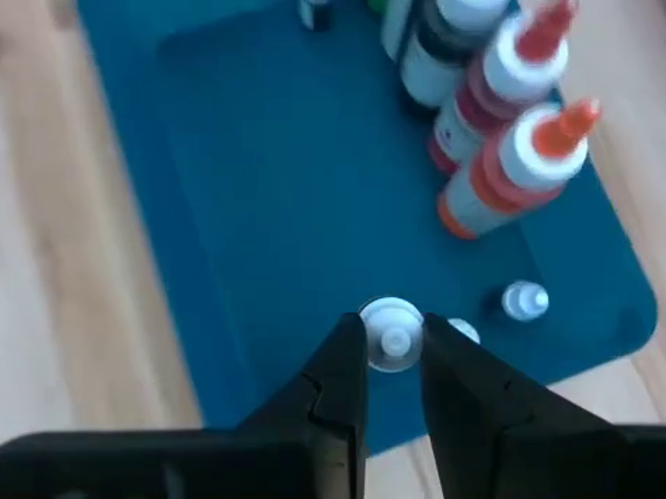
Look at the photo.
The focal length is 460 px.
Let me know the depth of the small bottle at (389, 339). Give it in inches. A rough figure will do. 4 inches from the camera.
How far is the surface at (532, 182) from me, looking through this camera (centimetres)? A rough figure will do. 16 centimetres from the camera.
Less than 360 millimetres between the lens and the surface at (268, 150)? Yep.
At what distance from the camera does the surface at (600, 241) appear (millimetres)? Close to 210 millimetres.
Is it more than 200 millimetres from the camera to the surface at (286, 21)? Yep.
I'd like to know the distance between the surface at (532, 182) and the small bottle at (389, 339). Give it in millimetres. Just about 93 millimetres.
